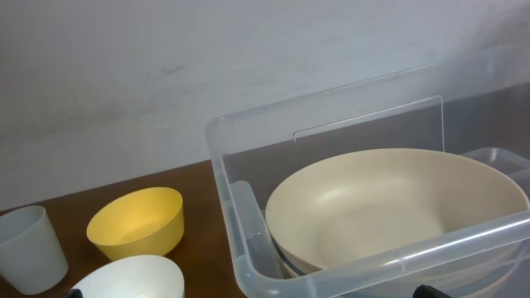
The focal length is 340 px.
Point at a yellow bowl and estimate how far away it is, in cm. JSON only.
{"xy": [138, 226], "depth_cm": 44.9}
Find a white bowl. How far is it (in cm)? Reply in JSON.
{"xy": [133, 290], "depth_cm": 33.9}
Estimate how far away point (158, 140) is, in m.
0.611
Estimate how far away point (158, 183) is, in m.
0.594
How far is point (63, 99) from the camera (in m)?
0.563
